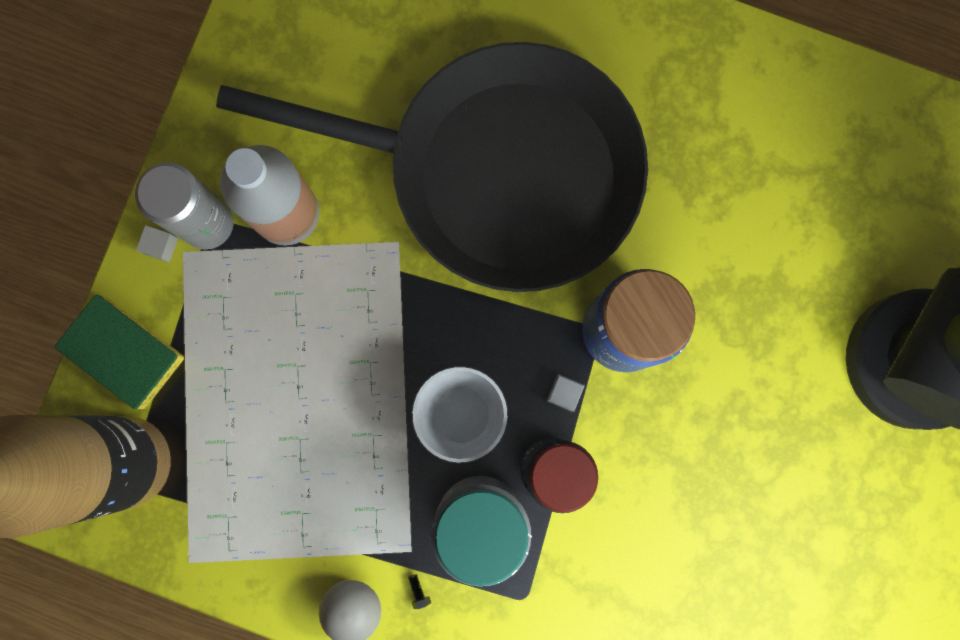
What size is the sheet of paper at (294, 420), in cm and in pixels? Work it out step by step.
True size ≈ 29.6 cm
Edges: (287, 247), (300, 556)
Size in the image = √((300 - 287)² + (556 - 247)²) = 309 px
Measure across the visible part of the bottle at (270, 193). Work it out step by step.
True size ≈ 6.2 cm
Edges: (244, 220), (295, 169)
Size in the image = √((295 - 244)² + (220 - 169)²) = 72 px
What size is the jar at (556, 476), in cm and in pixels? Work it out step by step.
True size ≈ 5.8 cm
Edges: (534, 499), (584, 449)
Size in the image = √((584 - 534)² + (499 - 449)²) = 71 px
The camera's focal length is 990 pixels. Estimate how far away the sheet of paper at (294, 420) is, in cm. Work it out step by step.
Depth = focal length · true size / size in the image = 990 · 29.6 / 309 = 94.8 cm
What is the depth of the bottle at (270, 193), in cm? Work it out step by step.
Depth = focal length · true size / size in the image = 990 · 6.2 / 72 = 85.2 cm
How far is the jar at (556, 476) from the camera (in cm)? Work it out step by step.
Depth = focal length · true size / size in the image = 990 · 5.8 / 71 = 80.9 cm
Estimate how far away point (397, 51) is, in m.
0.987
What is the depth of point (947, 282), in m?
0.843
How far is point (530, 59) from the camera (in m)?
0.955
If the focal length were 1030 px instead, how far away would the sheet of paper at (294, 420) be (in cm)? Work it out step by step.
Depth = focal length · true size / size in the image = 1030 · 29.6 / 309 = 98.7 cm
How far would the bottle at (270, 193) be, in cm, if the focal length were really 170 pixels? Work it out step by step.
Depth = focal length · true size / size in the image = 170 · 6.2 / 72 = 14.6 cm
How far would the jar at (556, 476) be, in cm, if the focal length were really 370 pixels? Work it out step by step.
Depth = focal length · true size / size in the image = 370 · 5.8 / 71 = 30.2 cm
